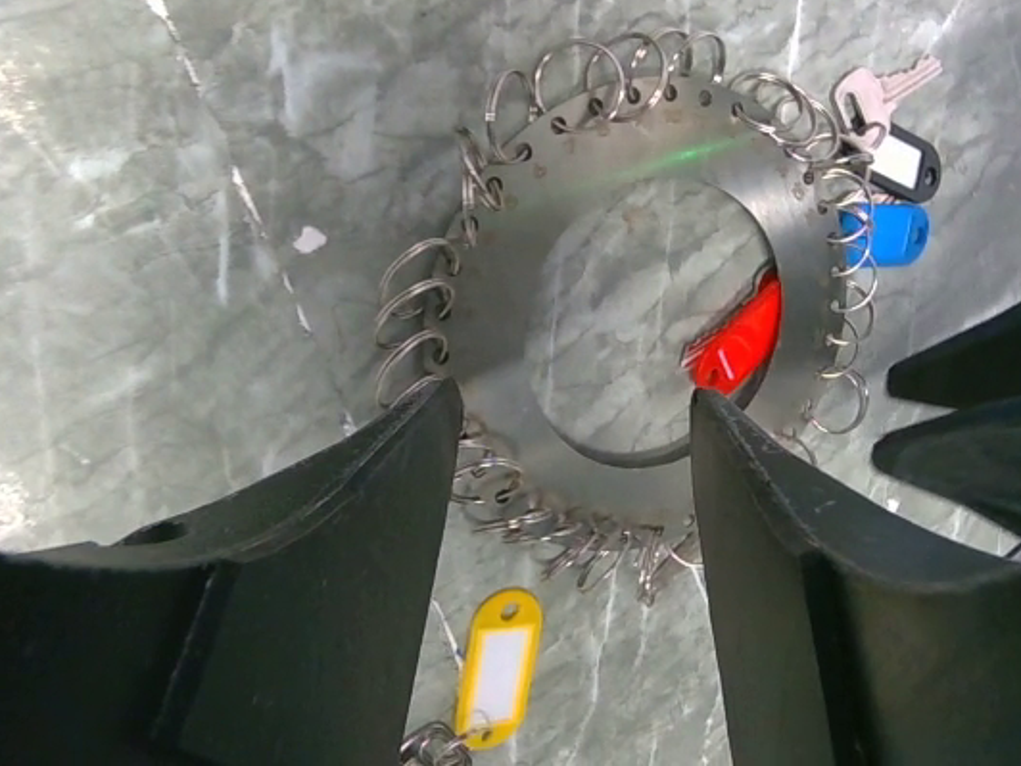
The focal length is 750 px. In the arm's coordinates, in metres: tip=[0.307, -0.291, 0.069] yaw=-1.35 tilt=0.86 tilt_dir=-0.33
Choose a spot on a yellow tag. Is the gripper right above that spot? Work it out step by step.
Yellow tag: pixel (503, 636)
Spot straight below the gripper: (470, 343)
Error right in the image: about 0.008 m
Error up in the image: about -0.089 m
Image right, in the arm's axes = (cos(yaw), sin(yaw)) = (cos(-1.35), sin(-1.35)) = (0.219, -0.976)
Image up, in the arm's axes = (-sin(yaw), cos(yaw)) = (0.976, 0.219)
Move = error right * image right + error up * image up = 0.008 * (0.219, -0.976) + (-0.089) * (0.976, 0.219) = (-0.085, -0.027) m
New position = tip + move = (0.307, -0.291) + (-0.085, -0.027) = (0.222, -0.318) m
Distance to move = sqrt((-0.085)^2 + (-0.027)^2) = 0.089 m
Lined up (within 0.02 m)? 0.089 >= 0.02, so no
